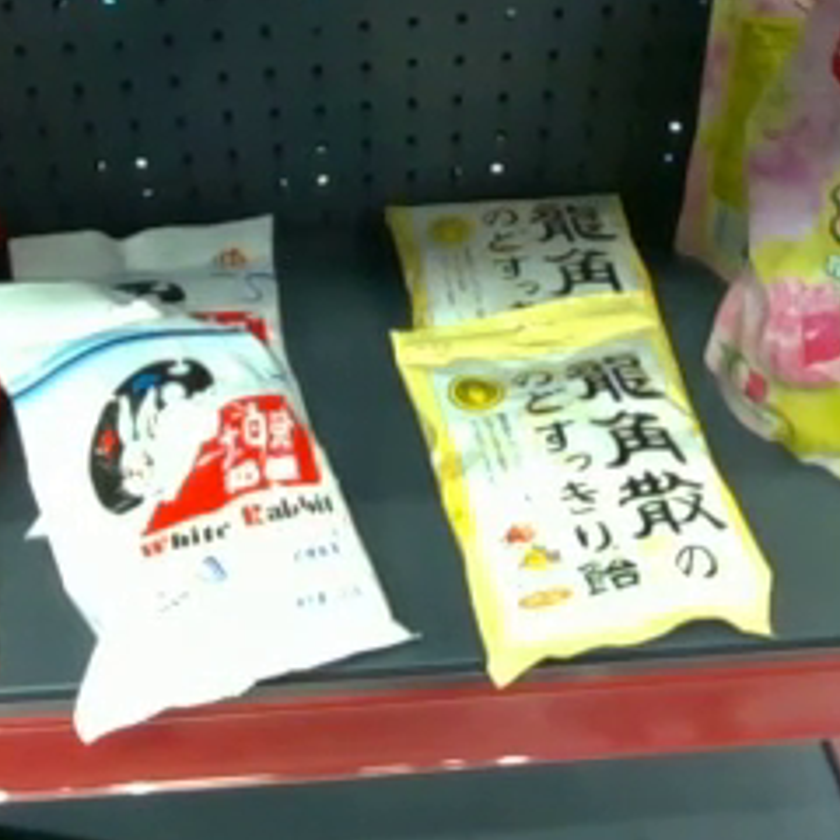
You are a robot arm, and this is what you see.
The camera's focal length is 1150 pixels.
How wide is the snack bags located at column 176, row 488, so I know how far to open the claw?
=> approximately 114 mm
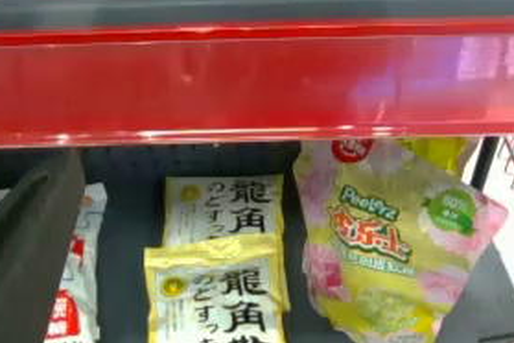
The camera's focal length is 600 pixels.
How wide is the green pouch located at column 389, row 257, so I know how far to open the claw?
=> approximately 144 mm
